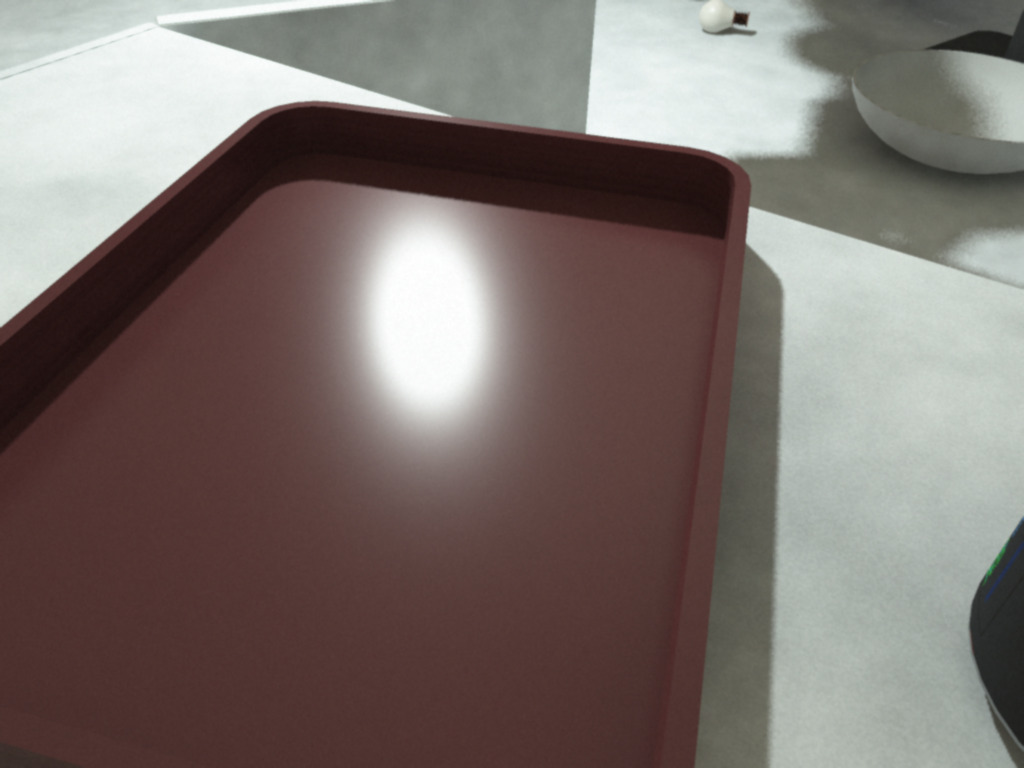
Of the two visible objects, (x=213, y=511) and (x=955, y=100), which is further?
(x=955, y=100)

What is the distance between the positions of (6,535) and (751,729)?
0.154 meters

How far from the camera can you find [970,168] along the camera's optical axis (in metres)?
0.661

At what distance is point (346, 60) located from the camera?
18.31 inches

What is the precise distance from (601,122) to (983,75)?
353 millimetres

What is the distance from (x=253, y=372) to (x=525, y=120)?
0.367m

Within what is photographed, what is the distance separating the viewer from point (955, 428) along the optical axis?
20.8 centimetres

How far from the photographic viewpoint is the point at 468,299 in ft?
0.788

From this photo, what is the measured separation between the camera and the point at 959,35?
3.119ft

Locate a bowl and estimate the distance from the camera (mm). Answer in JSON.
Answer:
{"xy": [946, 105], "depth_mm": 770}

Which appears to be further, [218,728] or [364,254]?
[364,254]

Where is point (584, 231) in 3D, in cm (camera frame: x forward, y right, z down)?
(26.9, 2.3, -4.9)

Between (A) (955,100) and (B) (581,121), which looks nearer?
(B) (581,121)

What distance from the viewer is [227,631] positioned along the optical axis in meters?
0.158

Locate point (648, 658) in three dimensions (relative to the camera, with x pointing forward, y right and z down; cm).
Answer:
(15.6, 2.5, 5.1)

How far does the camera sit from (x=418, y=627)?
0.160 meters

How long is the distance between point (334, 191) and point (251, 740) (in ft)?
0.633

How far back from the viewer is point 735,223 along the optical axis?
0.785 ft
